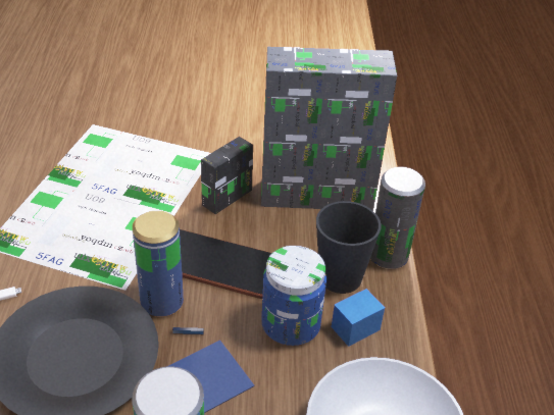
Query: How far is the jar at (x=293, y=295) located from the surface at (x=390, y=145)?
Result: 435 millimeters
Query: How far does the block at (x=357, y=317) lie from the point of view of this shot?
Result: 873 millimeters
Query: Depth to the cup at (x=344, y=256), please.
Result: 897 millimeters
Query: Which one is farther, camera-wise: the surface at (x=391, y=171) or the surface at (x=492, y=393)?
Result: the surface at (x=492, y=393)
